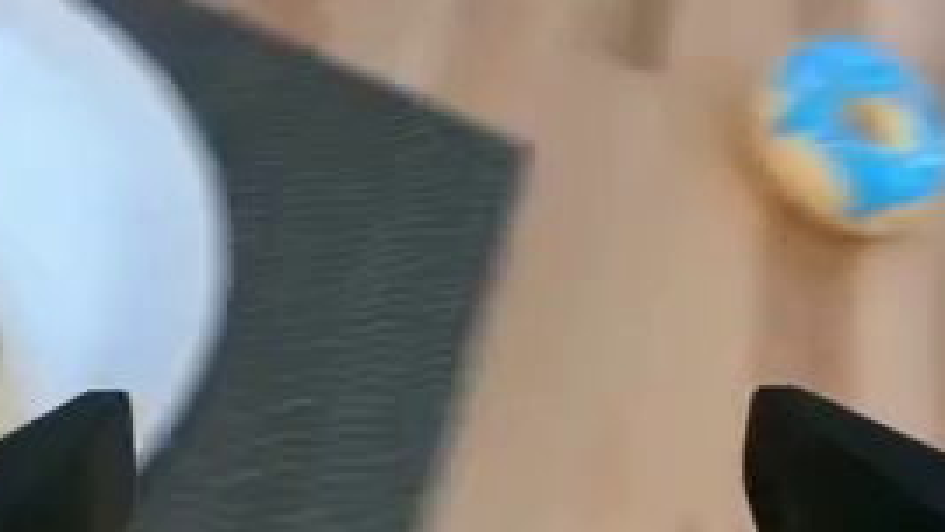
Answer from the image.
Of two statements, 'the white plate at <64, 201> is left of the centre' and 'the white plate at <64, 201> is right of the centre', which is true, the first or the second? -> the first
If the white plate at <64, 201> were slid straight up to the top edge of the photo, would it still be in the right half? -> no
